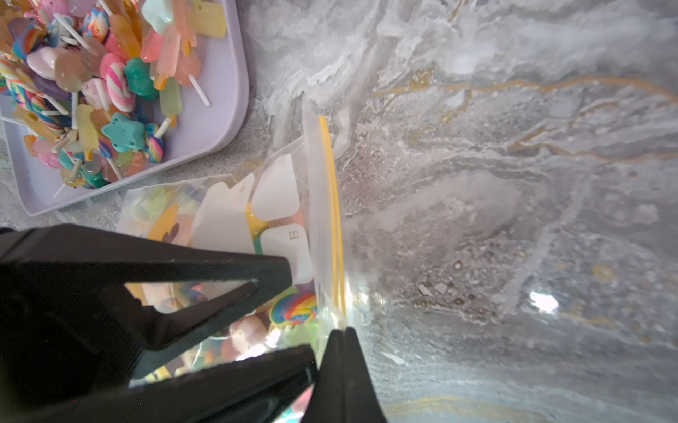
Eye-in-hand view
Input: Kindly provide the distance between pixel (568, 287) and pixel (80, 371). (in cm) Format: JSON
Output: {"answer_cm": 18.1}
Input: Can you tell how far pixel (568, 287) is from the camera? (in cm) Format: JSON
Output: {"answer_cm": 8.7}
Input: Pixel (445, 396) or pixel (80, 371): which one is farther away from the camera? Format: JSON
Output: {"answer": "pixel (445, 396)"}
Input: Measure pixel (357, 217) to pixel (620, 218), straight line. (in cm) Format: JSON
Output: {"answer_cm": 9.4}
